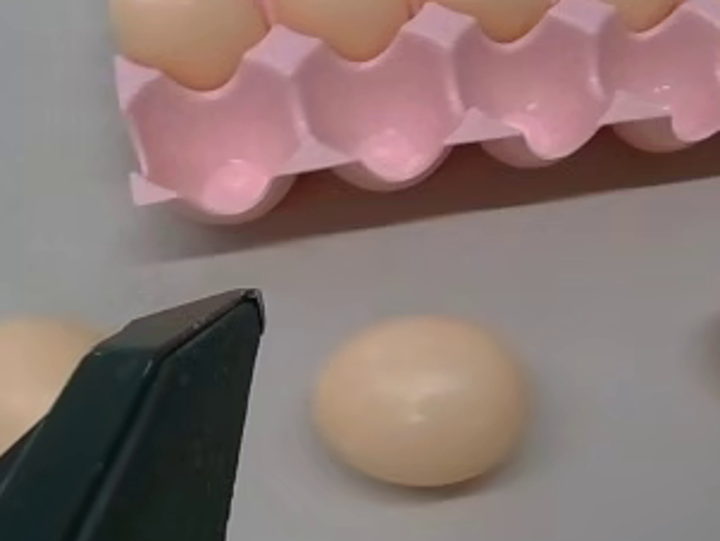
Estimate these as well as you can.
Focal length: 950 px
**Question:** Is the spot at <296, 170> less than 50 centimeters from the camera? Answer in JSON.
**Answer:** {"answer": true}

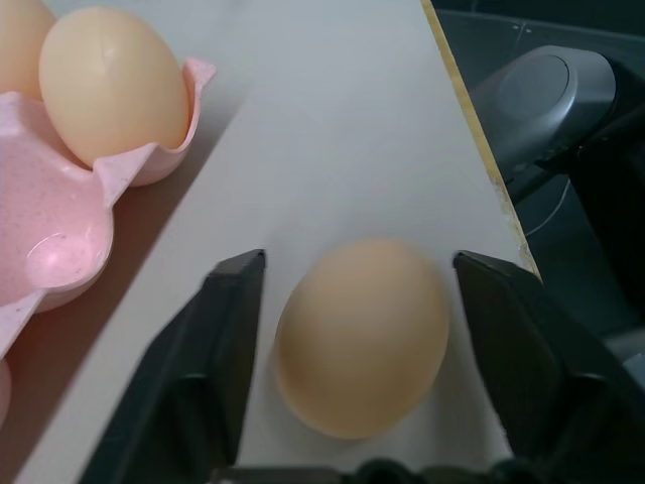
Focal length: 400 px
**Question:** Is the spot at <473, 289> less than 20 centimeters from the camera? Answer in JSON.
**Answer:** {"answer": true}

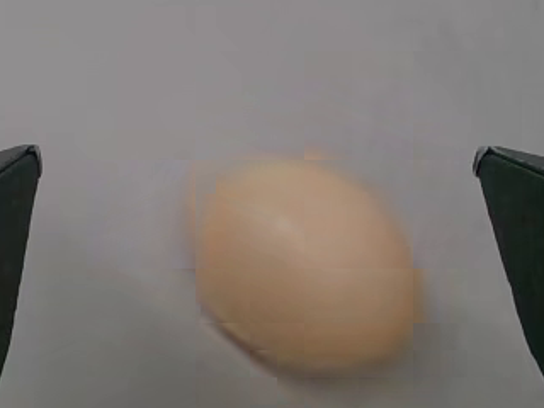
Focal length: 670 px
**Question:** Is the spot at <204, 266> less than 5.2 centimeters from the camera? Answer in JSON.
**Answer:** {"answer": false}

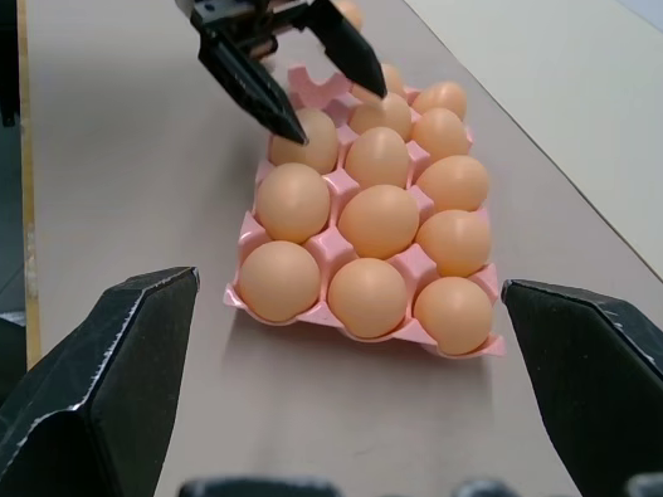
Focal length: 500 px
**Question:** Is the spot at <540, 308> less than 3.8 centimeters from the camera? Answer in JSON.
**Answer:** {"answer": false}

